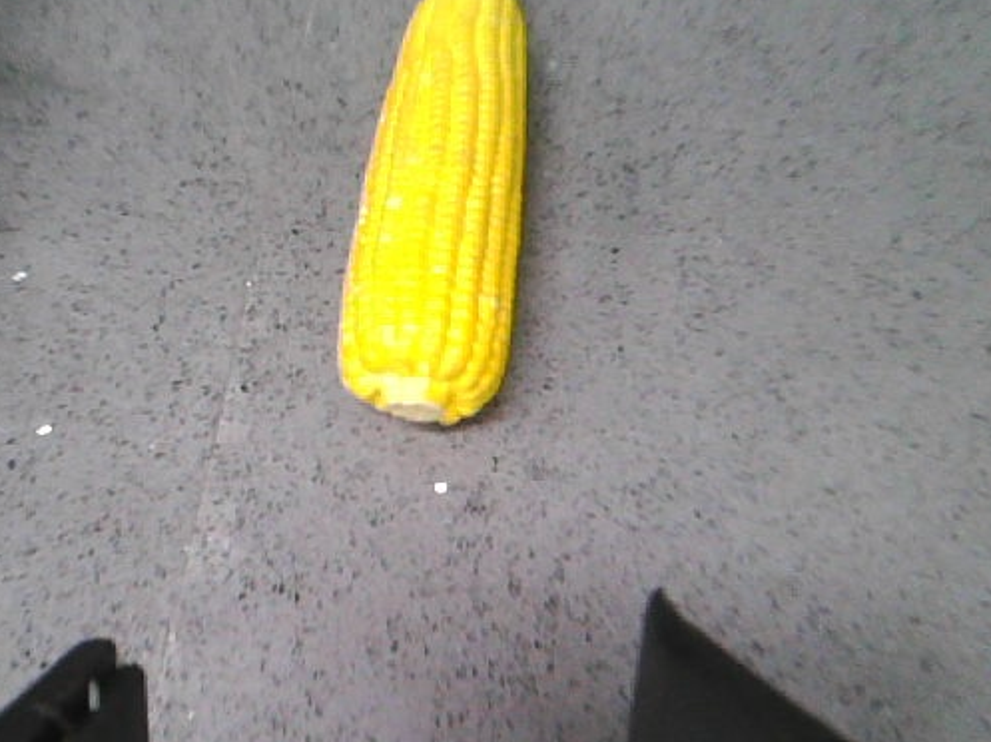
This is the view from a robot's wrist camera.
<question>How far do the fingertips need to slide left or right to match up with the corn (m)? Answer in JSON. Use signs: + is right.</question>
<answer>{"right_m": 0.015}</answer>
<question>Would the corn remain out ahead of the end effector after it moves 0.4 meters forward? Answer in JSON.</question>
<answer>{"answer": false}</answer>
<question>how much up/down does the arm need to go, in the gripper's own frame, to face the corn straight on
(Unit: m) Answer in JSON. Count up as positive.</question>
<answer>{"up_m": 0.014}</answer>
